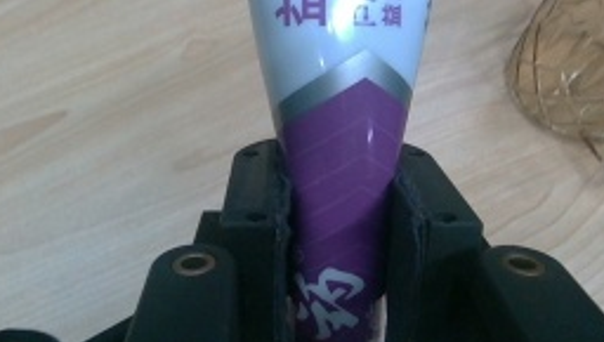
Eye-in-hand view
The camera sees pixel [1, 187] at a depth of 230 mm.
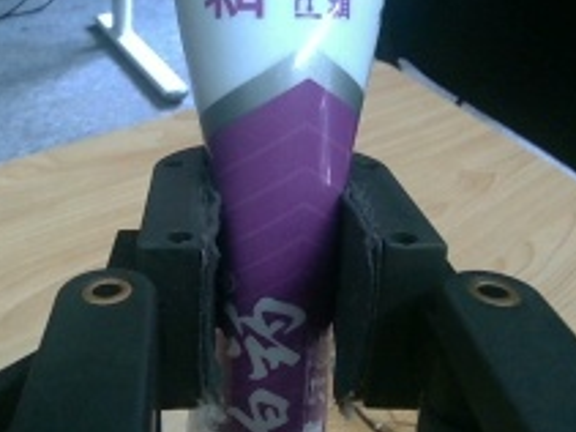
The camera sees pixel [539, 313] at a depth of 73 mm.
